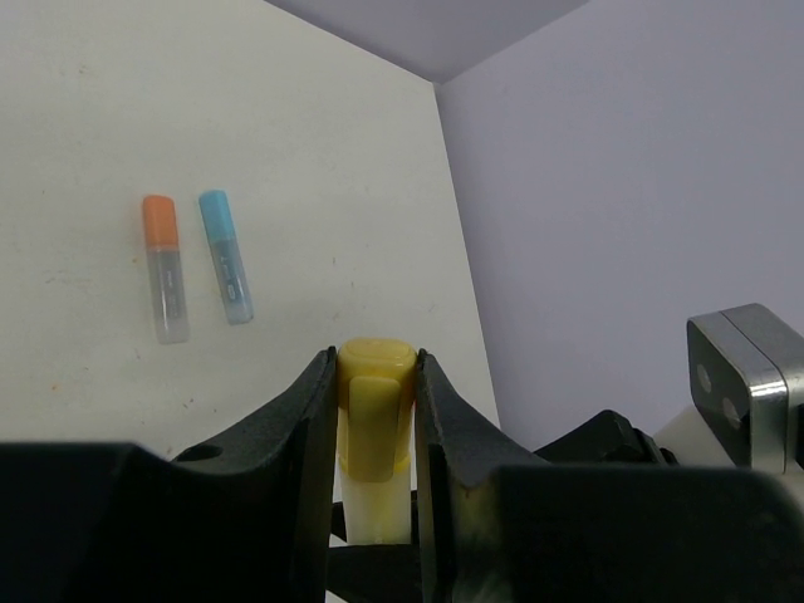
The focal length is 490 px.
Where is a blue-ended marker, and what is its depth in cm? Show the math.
Pixel: (214, 204)
Opposite edges: (210, 191), (242, 322)
Size in pixels = sqrt((242 - 210)^2 + (322 - 191)^2) = 135 px
Real size ≈ 11.8 cm
Distance = focal length * real size / size in pixels = 490 * 11.8 / 135 = 42.8 cm
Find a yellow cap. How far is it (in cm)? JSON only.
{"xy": [374, 367], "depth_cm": 13.5}
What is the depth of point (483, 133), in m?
0.786
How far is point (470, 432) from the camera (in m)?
0.086
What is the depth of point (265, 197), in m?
0.495
